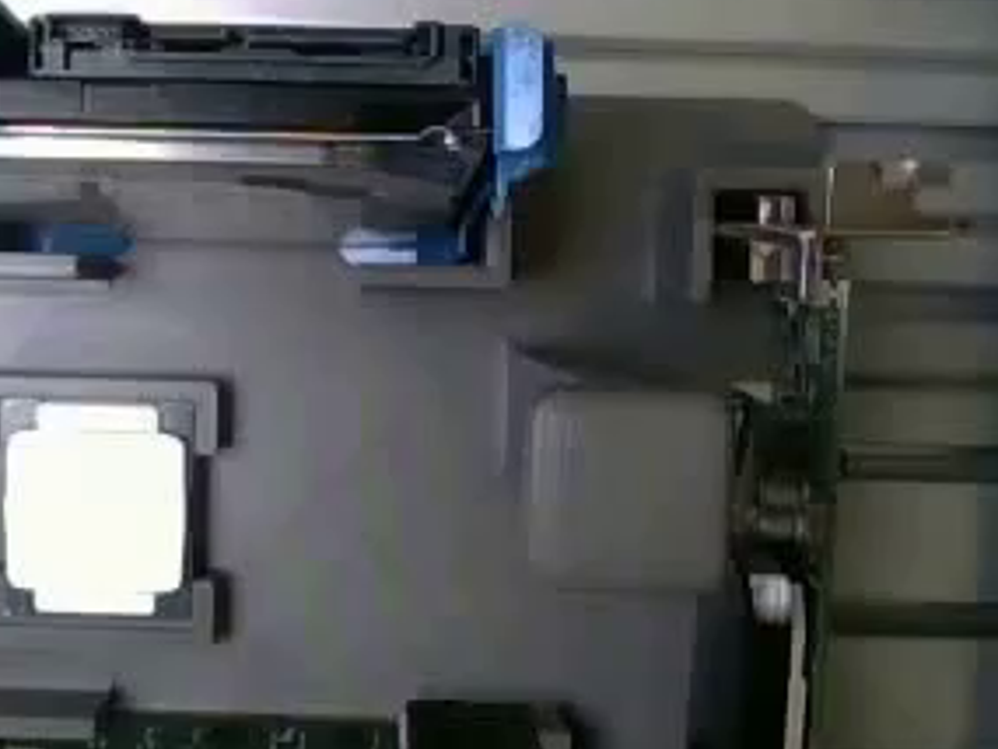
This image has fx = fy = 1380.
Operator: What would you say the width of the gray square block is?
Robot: 29 mm
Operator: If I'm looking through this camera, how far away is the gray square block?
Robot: 197 mm
